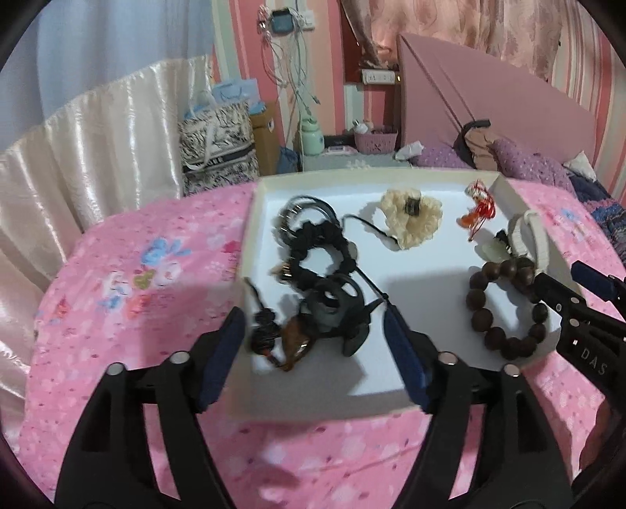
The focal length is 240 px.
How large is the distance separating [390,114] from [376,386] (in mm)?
1165

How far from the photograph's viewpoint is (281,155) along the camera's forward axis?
106.6 centimetres

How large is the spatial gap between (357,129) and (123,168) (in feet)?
2.968

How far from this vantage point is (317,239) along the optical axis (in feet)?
0.687

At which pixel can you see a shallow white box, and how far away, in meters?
(250, 219), 0.216 meters

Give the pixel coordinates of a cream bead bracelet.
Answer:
(411, 219)

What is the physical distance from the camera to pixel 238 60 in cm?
76.2

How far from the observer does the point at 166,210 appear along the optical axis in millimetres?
297

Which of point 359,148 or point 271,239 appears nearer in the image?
point 271,239

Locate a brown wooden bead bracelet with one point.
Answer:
(505, 309)

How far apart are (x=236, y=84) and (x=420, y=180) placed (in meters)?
0.920

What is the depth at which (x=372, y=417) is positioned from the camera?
130 millimetres

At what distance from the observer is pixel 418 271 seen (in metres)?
0.205

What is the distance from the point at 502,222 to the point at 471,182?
0.070 metres

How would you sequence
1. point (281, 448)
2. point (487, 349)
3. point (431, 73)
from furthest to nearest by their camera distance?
point (431, 73) → point (487, 349) → point (281, 448)

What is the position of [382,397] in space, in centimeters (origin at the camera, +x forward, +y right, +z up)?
(13.8, 4.8, -10.1)

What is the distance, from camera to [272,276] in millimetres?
214

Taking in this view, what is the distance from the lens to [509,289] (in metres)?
0.178

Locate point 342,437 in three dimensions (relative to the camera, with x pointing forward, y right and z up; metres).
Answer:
(0.123, 0.020, -0.123)

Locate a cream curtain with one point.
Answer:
[98,149]

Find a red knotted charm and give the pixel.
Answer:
(477,212)

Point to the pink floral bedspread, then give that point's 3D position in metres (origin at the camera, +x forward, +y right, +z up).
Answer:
(137, 294), at (0.197, -0.179, -0.045)

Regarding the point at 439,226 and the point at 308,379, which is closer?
the point at 308,379
